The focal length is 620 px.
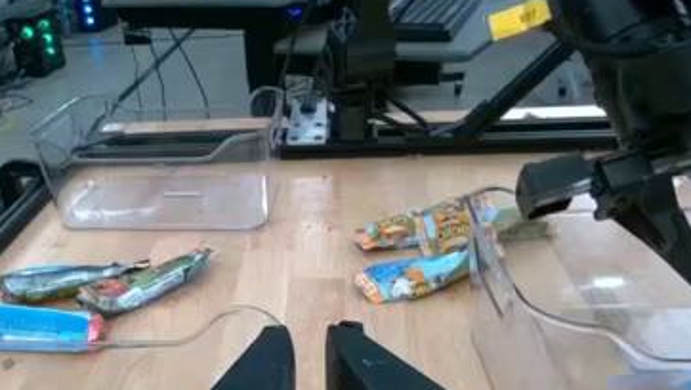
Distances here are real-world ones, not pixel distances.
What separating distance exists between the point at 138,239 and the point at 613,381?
438 mm

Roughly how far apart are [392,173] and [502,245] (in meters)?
0.198

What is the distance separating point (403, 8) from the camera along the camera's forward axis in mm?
1180

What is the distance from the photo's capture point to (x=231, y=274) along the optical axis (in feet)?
1.839

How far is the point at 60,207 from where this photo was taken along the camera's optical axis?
0.647 m

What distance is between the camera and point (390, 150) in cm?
81.4

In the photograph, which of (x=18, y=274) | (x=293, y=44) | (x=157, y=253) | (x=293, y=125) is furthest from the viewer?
(x=293, y=44)

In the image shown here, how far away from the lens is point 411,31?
1090 mm

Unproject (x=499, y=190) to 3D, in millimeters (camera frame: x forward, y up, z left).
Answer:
(656, 4, -151)

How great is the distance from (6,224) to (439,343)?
0.462 meters

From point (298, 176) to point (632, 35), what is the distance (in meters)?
0.448

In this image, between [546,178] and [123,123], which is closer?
[546,178]

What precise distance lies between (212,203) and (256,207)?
0.052 metres

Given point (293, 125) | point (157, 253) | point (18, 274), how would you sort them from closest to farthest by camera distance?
1. point (18, 274)
2. point (157, 253)
3. point (293, 125)

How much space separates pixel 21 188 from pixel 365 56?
0.449m

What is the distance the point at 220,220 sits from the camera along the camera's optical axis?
650 millimetres

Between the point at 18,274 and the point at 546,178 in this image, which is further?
the point at 18,274

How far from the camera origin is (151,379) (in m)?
0.431

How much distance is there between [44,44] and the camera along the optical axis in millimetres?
4150

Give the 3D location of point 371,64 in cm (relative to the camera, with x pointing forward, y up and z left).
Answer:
(75.3, 15.3, -2.7)

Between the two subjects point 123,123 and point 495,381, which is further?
point 123,123

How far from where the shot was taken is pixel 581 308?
0.517 m

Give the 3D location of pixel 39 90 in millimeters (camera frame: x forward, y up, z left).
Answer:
(3839, 692, 2005)
